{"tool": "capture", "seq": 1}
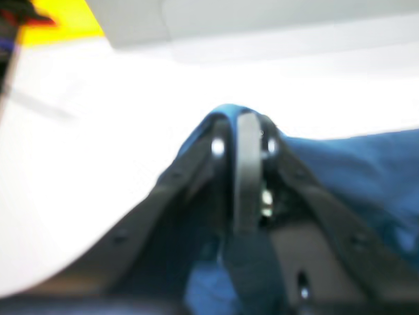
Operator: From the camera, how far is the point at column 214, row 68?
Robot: 47.3 cm
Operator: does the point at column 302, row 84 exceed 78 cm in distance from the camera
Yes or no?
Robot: no
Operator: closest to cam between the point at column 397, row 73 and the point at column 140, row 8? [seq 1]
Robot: the point at column 397, row 73
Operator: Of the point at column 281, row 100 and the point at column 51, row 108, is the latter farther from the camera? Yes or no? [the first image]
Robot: yes
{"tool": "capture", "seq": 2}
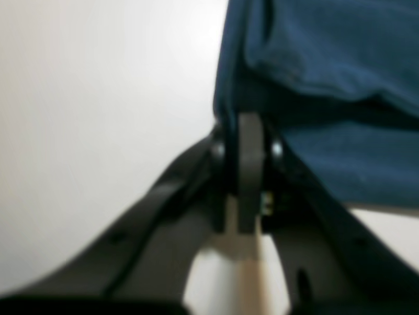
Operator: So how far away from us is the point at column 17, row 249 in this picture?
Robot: 11.2 cm
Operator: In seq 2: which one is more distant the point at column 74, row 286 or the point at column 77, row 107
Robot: the point at column 77, row 107
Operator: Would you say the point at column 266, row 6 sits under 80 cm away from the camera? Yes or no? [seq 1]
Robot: yes
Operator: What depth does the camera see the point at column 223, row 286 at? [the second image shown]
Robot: 12.0 cm
